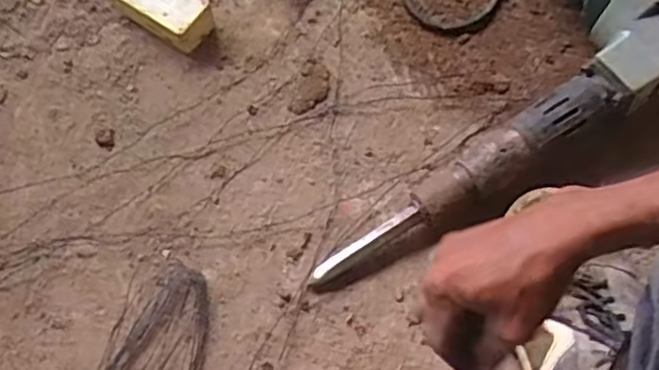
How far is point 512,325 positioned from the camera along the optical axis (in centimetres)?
41.5

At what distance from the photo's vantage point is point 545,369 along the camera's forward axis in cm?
55.3

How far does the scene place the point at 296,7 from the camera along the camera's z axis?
766mm

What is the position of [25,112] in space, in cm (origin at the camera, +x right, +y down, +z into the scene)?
(-32.9, -7.9, 72.3)

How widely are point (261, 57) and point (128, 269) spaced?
0.877 ft

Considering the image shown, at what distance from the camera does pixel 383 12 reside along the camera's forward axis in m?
0.767

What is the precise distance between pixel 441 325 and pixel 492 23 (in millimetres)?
421

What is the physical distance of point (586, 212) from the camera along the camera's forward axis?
1.316ft

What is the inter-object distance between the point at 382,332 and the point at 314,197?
0.148 meters

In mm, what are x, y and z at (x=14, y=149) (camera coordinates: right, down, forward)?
(-332, -38, 703)

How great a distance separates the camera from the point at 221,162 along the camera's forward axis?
2.288 ft

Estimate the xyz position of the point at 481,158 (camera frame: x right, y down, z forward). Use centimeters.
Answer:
(13.6, -2.3, 64.4)

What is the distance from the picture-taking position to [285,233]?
0.668 meters

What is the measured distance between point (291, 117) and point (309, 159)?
5.1cm

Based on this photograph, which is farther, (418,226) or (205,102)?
(205,102)

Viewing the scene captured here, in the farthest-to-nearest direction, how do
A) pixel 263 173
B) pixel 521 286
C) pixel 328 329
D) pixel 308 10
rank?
pixel 308 10 → pixel 263 173 → pixel 328 329 → pixel 521 286

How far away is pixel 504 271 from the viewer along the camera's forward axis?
1.332 feet

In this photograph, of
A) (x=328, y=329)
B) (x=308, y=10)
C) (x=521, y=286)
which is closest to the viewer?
(x=521, y=286)

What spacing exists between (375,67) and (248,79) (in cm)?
13.4

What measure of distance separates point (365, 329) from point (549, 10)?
39.3cm

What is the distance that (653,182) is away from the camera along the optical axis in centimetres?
40.4

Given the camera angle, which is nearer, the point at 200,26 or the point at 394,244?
the point at 394,244
